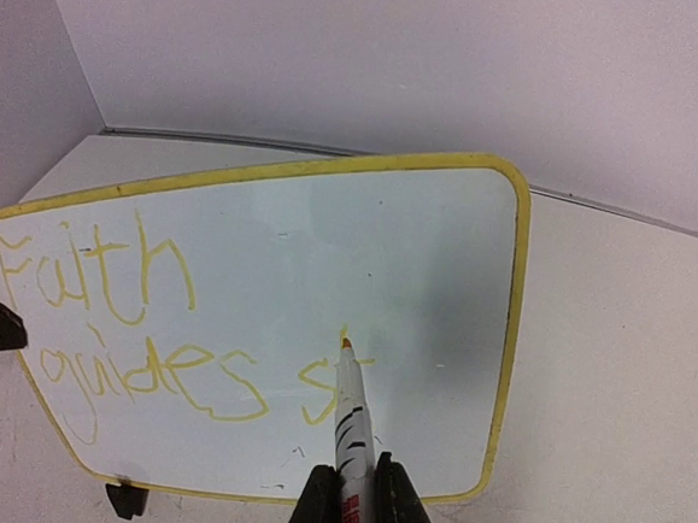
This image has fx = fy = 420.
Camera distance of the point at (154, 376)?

Somewhere near 21.9 centimeters.

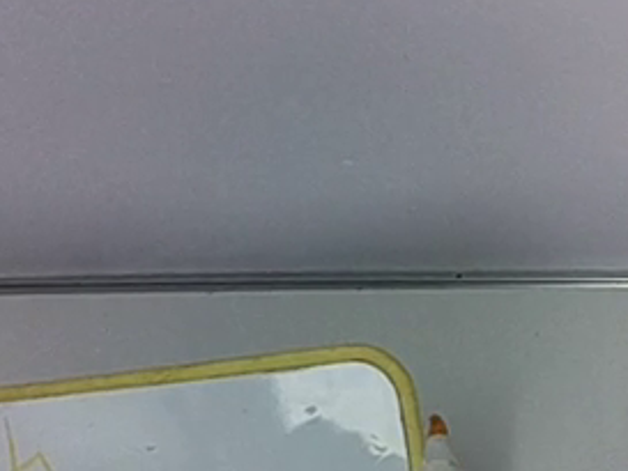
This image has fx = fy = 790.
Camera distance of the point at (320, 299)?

Somewhere near 62.3 centimeters.

